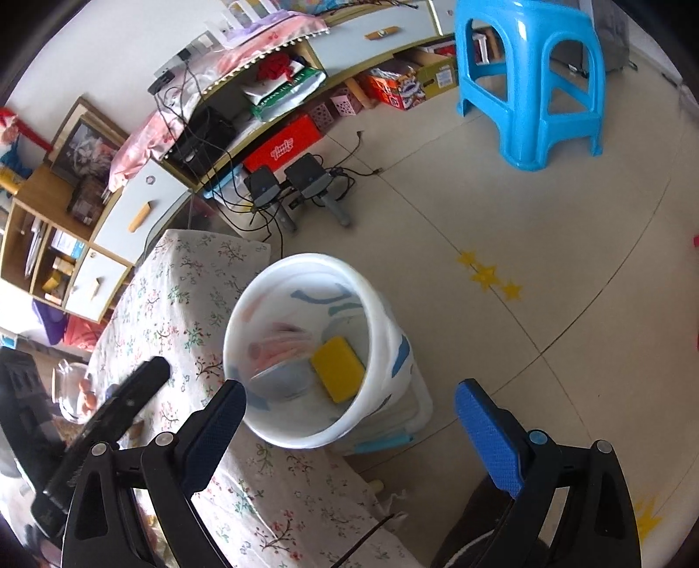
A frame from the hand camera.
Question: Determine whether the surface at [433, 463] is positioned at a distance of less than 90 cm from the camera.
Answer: Yes

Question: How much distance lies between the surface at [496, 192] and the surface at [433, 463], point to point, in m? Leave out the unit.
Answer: 0.611

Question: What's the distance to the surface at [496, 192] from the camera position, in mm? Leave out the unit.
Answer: 536

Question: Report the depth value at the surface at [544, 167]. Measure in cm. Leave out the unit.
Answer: 49.6

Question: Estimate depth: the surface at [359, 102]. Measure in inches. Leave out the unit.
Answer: 30.9

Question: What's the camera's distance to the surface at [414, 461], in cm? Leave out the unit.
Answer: 43.7

